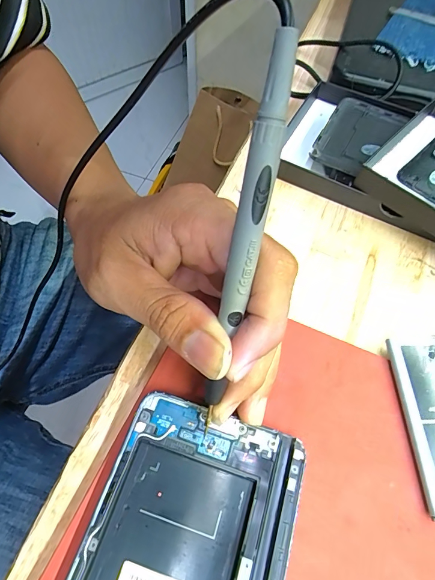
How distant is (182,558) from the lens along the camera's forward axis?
139 millimetres

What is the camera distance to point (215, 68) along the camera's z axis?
87.4 cm

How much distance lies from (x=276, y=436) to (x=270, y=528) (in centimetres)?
3.5

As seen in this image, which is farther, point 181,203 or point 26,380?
point 26,380

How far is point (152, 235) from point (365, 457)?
135mm

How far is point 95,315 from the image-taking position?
40.1cm

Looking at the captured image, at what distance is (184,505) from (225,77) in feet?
3.026

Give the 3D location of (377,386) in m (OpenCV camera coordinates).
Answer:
(0.079, 0.048, 0.178)

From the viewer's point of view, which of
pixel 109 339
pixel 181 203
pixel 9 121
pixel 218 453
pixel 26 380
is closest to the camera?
pixel 181 203

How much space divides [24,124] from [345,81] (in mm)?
245

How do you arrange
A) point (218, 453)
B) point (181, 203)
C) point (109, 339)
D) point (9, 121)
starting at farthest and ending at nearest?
1. point (109, 339)
2. point (9, 121)
3. point (218, 453)
4. point (181, 203)

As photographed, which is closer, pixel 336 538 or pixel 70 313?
pixel 336 538

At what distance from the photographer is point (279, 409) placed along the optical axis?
0.169m

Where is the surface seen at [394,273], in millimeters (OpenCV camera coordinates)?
(110, -10, 224)

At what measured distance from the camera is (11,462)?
305 mm

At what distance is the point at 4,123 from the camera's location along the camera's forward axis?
0.269 metres

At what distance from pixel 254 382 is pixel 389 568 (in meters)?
0.091

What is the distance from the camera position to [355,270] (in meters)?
0.226

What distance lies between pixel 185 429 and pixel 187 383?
2.2 cm

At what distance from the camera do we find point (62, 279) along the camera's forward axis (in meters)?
0.394

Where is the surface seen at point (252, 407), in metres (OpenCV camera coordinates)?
(0.016, 0.052, 0.159)

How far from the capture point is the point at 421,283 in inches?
8.72
